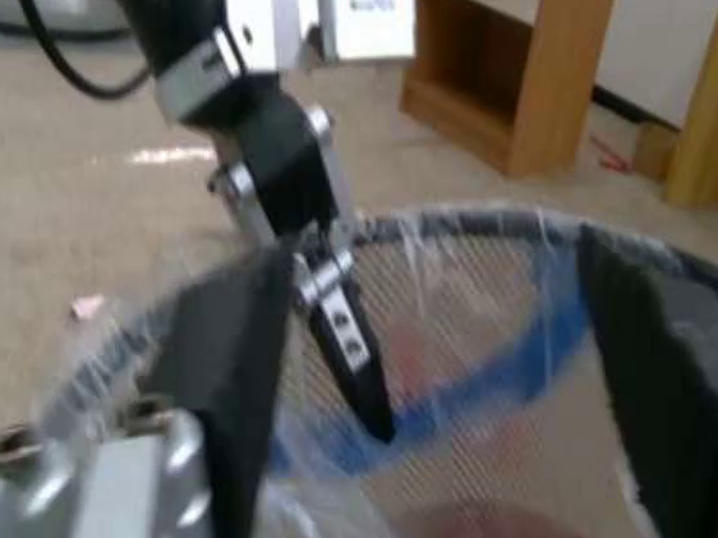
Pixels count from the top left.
Quick one: the spot at (x=431, y=23) or the spot at (x=452, y=320), which is farther out from the camera? Use a full sentence.
Answer:
From the camera's viewpoint, the farther of the spot at (x=452, y=320) and the spot at (x=431, y=23) is the spot at (x=431, y=23).
Distance, the spot at (x=452, y=320) to the spot at (x=449, y=130)? Use a full sentence.
Answer:
In the real scene, the spot at (x=452, y=320) and the spot at (x=449, y=130) are separated by 1.43 m, point to point.
How far is the spot at (x=449, y=130) from where the picture was taken? Tell me briefly.
Answer:
The spot at (x=449, y=130) sits 1.66 m from the camera.
From the camera's viewpoint, is the spot at (x=128, y=147) closer in than the spot at (x=422, y=484)? Write 1 for yes and 0 for no.
Answer:
0
How much distance separates the camera from the spot at (x=24, y=231)? Tell me briefly.
Answer:
The depth of the spot at (x=24, y=231) is 0.97 m.
How far off is the spot at (x=703, y=183) from whoever took this picture? Use a full sentence.
Answer:
Looking through the camera, the spot at (x=703, y=183) is about 1.63 m away.
